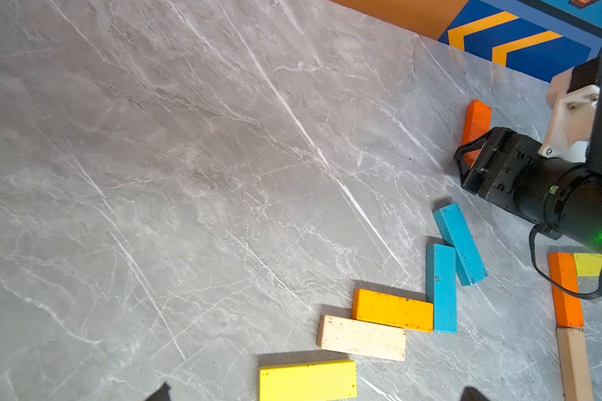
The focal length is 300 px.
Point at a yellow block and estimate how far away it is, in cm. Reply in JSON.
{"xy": [314, 382], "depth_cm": 26.3}
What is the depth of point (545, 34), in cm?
43.3
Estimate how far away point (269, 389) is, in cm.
25.1
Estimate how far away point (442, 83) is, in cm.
41.2
